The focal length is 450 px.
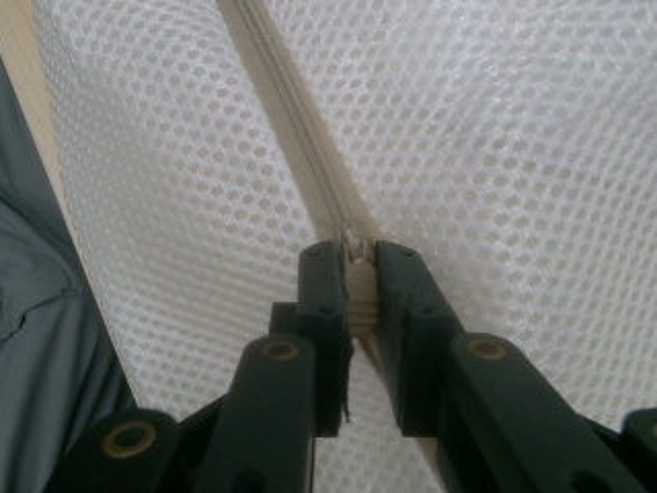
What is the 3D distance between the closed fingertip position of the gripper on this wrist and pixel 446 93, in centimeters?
5.2

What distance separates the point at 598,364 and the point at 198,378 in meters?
0.101

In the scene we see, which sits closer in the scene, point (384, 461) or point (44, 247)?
point (384, 461)

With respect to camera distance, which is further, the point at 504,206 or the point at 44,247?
the point at 44,247

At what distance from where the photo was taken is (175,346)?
0.114m

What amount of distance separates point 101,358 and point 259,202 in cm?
15.6

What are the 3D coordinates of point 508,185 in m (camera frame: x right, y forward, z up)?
(0.043, 0.107, 0.014)

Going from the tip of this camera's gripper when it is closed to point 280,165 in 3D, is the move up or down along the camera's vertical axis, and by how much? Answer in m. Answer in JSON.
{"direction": "up", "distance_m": 0.026}

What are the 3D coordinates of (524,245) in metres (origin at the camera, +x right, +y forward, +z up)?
(0.046, 0.107, 0.000)

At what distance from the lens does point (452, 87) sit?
0.114 metres

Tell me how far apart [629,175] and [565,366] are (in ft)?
0.165

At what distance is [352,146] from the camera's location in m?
0.114

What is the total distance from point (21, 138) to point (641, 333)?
0.915 ft

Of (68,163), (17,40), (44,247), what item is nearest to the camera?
(68,163)

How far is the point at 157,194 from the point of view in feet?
0.349

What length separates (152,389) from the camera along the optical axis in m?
0.120

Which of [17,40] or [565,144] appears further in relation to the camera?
[17,40]

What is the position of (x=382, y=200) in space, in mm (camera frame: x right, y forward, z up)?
(13, 111, 11)

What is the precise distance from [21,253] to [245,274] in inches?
6.63

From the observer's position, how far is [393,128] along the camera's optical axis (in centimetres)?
11.4

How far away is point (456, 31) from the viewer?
120mm

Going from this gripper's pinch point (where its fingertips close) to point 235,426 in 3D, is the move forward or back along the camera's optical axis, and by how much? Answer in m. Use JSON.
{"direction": "back", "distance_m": 0.059}

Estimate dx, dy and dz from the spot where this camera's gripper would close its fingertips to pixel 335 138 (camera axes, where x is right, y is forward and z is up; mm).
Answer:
(-3, 1, 34)

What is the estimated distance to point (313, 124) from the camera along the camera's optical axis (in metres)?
0.113

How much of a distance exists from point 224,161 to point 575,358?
9.9 cm

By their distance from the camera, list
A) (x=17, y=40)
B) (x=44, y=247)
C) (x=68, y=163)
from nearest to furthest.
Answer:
1. (x=68, y=163)
2. (x=17, y=40)
3. (x=44, y=247)

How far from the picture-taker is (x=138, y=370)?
0.123 meters
